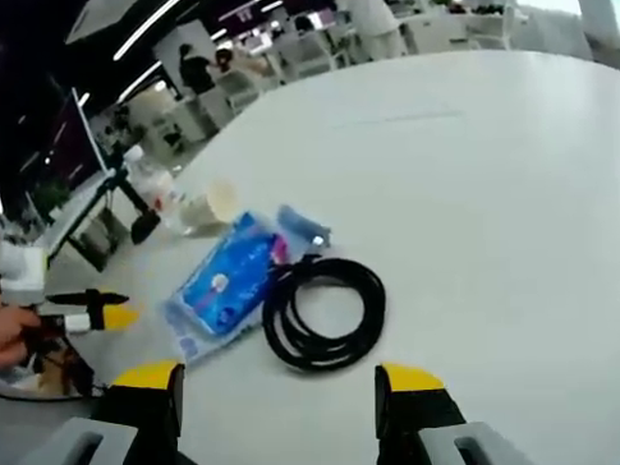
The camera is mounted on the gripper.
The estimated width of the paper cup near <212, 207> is 0.05 m.
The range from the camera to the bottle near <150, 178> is 0.39 m.
